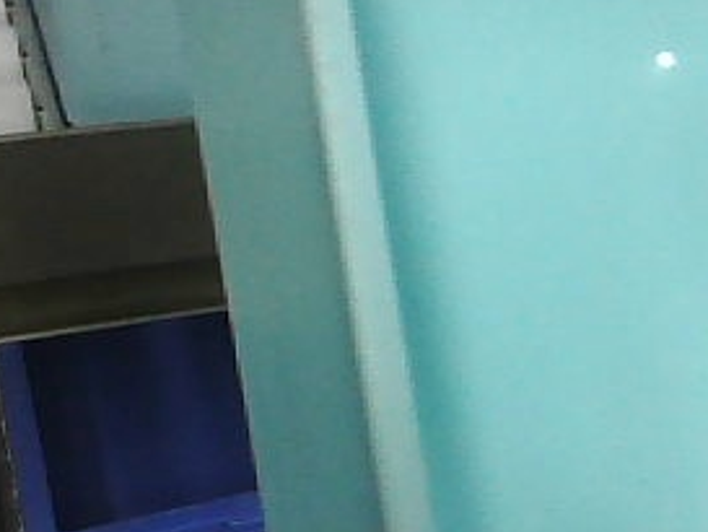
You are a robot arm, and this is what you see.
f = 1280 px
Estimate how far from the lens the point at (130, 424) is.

Estimated at 91.1 centimetres.

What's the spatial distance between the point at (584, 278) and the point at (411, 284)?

~3.8 centimetres

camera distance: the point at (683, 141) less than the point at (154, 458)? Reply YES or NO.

YES

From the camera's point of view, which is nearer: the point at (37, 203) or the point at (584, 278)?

The point at (584, 278) is nearer the lens.

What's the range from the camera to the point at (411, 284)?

About 20.8 centimetres.

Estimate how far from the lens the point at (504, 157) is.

I'd estimate 22.8 centimetres.

